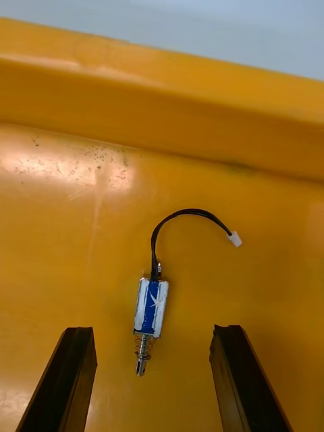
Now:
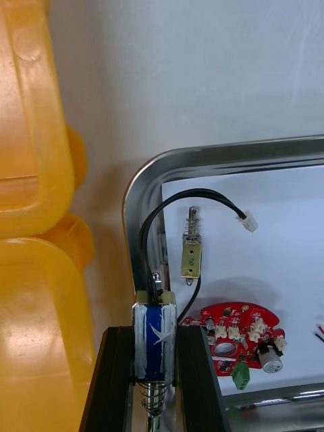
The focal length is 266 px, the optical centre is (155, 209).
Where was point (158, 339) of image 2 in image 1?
moved
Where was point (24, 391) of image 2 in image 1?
out of view
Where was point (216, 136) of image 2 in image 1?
out of view
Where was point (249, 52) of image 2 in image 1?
out of view
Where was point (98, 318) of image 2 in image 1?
out of view
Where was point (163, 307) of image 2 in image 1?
moved
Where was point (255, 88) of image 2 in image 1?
out of view
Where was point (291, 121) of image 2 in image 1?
out of view
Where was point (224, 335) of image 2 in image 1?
out of view
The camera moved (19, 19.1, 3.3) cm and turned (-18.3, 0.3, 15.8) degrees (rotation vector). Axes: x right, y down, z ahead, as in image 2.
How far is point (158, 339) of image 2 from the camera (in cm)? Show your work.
Match in image 1: it moved, so can't triangulate
Depth by eye ≈ 9.3 cm
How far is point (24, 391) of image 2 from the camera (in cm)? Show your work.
Match in image 1: out of view, so can't triangulate
Depth by eye ≈ 23.4 cm
